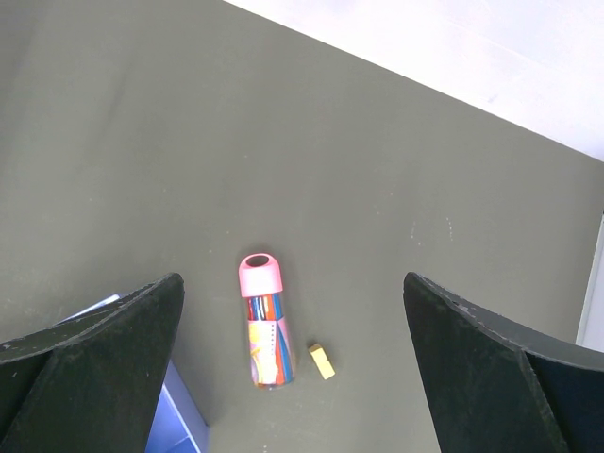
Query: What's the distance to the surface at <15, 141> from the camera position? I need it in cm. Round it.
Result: Its depth is about 38 cm.
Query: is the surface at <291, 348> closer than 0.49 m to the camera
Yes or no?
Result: yes
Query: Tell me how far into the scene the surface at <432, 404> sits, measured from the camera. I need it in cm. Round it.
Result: It's 12 cm away.
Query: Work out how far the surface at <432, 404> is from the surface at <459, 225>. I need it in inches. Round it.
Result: About 15 in.
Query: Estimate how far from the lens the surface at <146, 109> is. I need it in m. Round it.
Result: About 0.40 m from the camera.
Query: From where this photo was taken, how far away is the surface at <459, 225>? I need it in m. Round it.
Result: Looks like 0.45 m.
